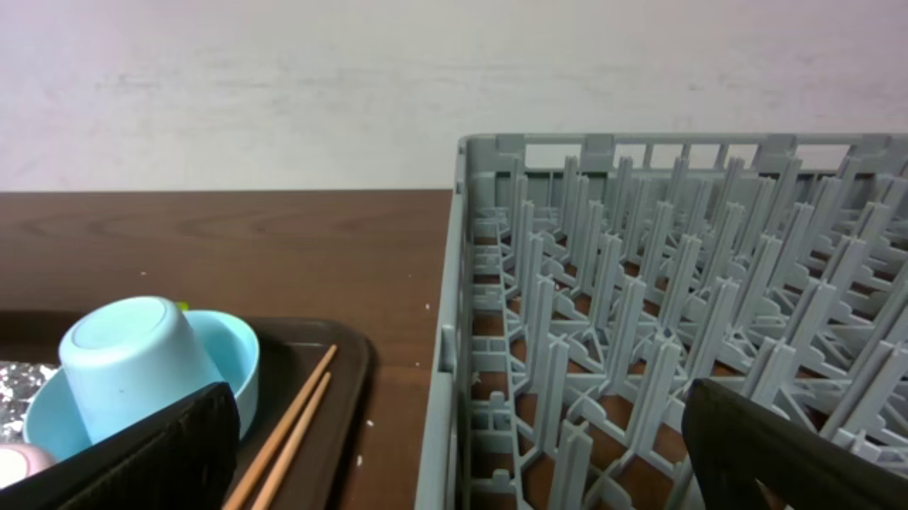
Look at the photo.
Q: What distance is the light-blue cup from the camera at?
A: 9.2 inches.
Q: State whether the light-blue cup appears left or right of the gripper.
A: Left.
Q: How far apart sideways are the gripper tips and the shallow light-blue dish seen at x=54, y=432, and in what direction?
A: Left by 8.5 inches.
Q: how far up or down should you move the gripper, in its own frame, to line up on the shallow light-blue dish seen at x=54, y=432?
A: Down by 4.8 inches.
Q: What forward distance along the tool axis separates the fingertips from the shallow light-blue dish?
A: 4.4 inches.
